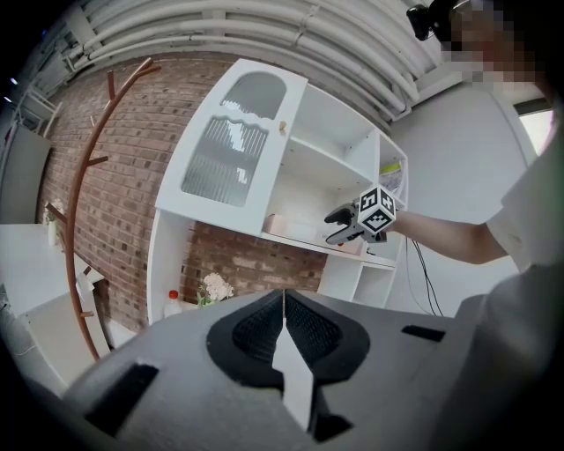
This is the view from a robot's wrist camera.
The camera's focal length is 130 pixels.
- Say the depth of the surface at (384,265).
- 51.5 cm.
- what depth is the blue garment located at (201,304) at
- Not in view.
- How far apart are the surface at (336,210) and the surface at (202,262) in real space, point to point?
- 64.3 cm.
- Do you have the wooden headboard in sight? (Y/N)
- N.
